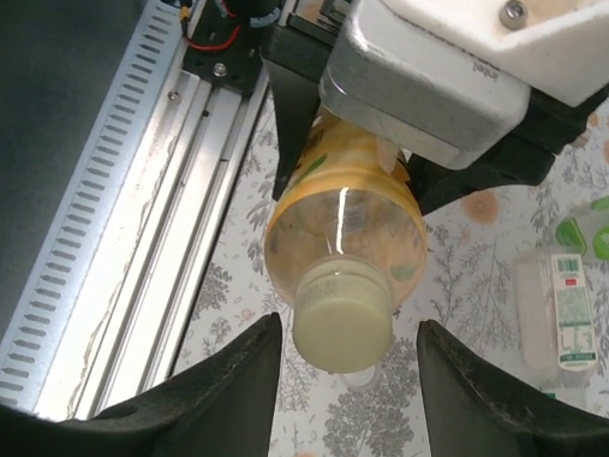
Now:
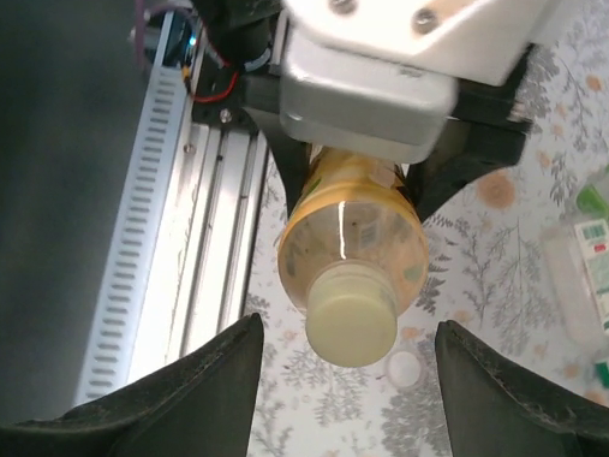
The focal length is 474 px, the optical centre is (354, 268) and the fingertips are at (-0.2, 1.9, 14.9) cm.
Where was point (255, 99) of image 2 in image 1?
[280, 52]
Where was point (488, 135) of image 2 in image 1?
[518, 149]
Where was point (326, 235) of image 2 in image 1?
[326, 221]
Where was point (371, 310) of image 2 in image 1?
[373, 320]
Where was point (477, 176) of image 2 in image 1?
[487, 186]
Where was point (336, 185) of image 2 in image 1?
[347, 169]
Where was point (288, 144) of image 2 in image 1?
[298, 112]
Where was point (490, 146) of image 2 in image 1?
[518, 161]
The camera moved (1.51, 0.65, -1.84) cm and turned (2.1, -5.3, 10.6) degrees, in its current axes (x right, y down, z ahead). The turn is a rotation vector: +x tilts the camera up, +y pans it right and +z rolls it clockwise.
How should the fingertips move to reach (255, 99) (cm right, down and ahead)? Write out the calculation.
In image 1: (280, 52)
Lens distortion: small
Without the rotation = (280, 52) rotated by (-2.1, 5.3, -10.6) degrees = (289, 88)
Parallax in x = 289 - 255 = 34 px
Pixels from centre = 289 - 354 = -65 px
Depth = (focal length * move right - pixels from centre * move ahead) / parallax = (474 * 1.51 - (-65) * (-1.84)) / 34 = (715.74 - 119.6) / 34 = 596.14 / 34 = 17.5 cm
Right of the camera = (x - centre x) * depth / focal length = (255 - 354) * 17.5 / 474 = -3.7 cm
Down from the camera = (y - centre y) * depth / focal length = (99 - 268) * 17.5 / 474 = -6.2 cm
From the fingertips = (right, down, depth) - fingertips = (-3.7, -6.2, 17.5) - (-0.2, 1.9, 14.9) = (-3.5, -8.1, 2.6) cm
Between the fingers? no
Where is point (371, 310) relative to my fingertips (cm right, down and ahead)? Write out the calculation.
In image 1: (373, 320)
Lens distortion: small
Without the rotation = (373, 320) rotated by (-2.1, 5.3, -10.6) degrees = (428, 330)
Parallax in x = 428 - 371 = 57 px
Pixels from centre = 428 - 354 = 74 px
Depth = (focal length * move right - pixels from centre * move ahead) / parallax = (474 * 1.51 - 74 * (-1.84)) / 57 = (715.74 - (-136.16)) / 57 = 851.9 / 57 = 14.9 cm
Right of the camera = (x - centre x) * depth / focal length = (371 - 354) * 14.9 / 474 = 0.5 cm
Down from the camera = (y - centre y) * depth / focal length = (310 - 268) * 14.9 / 474 = 1.3 cm
From the fingertips = (right, down, depth) - fingertips = (0.5, 1.3, 14.9) - (-0.2, 1.9, 14.9) = (0.7, -0.6, 0.0) cm
Between the fingers? yes
